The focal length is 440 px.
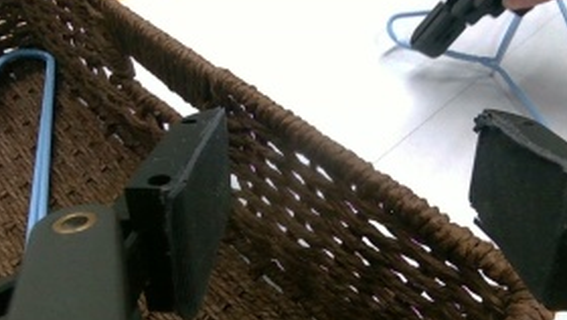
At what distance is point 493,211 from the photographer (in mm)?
100

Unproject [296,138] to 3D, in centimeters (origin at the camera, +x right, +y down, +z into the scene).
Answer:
(0.6, -0.8, 16.9)

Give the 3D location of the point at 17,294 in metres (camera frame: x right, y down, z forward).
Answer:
(-0.037, 0.019, 0.063)

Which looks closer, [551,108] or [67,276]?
[67,276]

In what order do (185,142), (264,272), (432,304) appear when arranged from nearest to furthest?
1. (185,142)
2. (432,304)
3. (264,272)

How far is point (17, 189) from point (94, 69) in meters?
0.087

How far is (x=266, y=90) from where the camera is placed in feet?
1.133

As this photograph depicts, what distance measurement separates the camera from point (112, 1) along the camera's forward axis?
230 mm

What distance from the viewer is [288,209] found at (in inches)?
7.73

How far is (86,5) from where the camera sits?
247 millimetres

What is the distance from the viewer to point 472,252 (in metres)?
0.130

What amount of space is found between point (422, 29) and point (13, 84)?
12.33 inches

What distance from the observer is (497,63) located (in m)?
0.377

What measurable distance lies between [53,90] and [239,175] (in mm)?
200

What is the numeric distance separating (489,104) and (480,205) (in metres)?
0.267

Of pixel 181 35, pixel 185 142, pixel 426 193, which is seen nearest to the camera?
pixel 185 142

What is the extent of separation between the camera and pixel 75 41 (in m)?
0.291

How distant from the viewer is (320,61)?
37.4 cm

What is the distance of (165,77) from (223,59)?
15.6cm

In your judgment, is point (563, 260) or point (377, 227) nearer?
point (563, 260)

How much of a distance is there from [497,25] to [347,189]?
1.170 ft

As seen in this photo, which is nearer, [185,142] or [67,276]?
[67,276]

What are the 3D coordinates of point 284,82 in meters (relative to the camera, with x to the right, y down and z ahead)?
(0.002, -0.062, 0.352)
